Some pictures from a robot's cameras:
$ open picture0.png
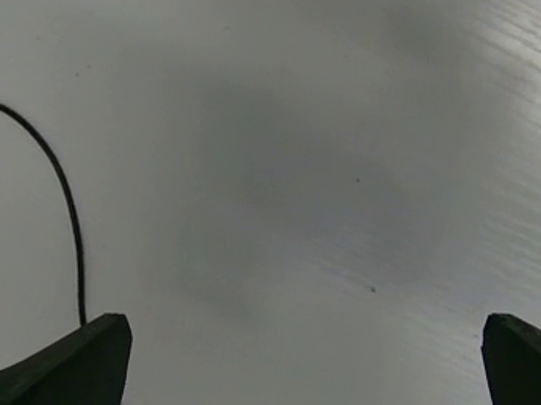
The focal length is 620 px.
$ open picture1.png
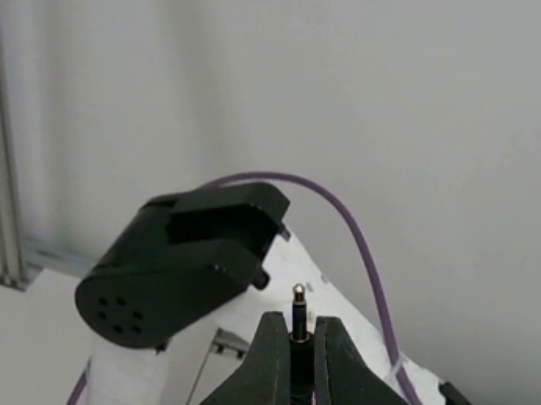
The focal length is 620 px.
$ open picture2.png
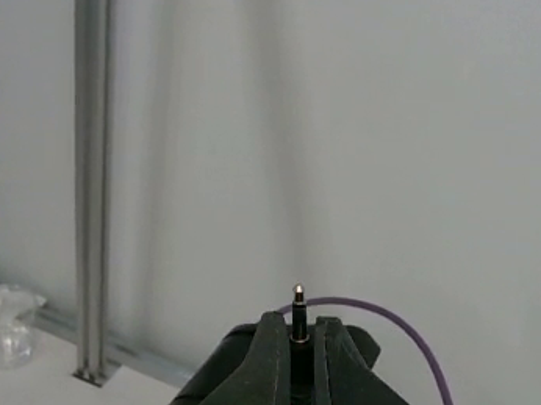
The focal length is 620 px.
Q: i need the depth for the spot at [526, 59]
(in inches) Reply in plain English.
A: From where the picture was taken, the spot at [526, 59] is about 23 inches away.
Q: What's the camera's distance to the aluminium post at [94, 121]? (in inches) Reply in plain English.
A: The aluminium post at [94, 121] lies at roughly 28 inches from the camera.
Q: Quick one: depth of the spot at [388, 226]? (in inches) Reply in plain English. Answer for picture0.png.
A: The distance from the camera to the spot at [388, 226] is 9 inches.
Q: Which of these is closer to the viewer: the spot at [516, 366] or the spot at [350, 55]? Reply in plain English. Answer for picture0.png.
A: Of the spot at [516, 366] and the spot at [350, 55], the shallower in depth is the spot at [516, 366].
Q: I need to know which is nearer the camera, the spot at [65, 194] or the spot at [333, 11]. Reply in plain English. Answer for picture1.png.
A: Of the two, the spot at [65, 194] and the spot at [333, 11], the one nearest the camera is the spot at [333, 11].
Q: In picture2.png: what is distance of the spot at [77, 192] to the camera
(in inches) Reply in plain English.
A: The distance between the lens and the spot at [77, 192] is 30 inches.
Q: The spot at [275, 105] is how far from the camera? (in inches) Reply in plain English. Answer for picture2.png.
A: The estimated depth of the spot at [275, 105] from the camera is 28 inches.
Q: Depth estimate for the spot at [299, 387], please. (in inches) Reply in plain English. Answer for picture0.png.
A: The z-distance from the camera to the spot at [299, 387] is 10 inches.
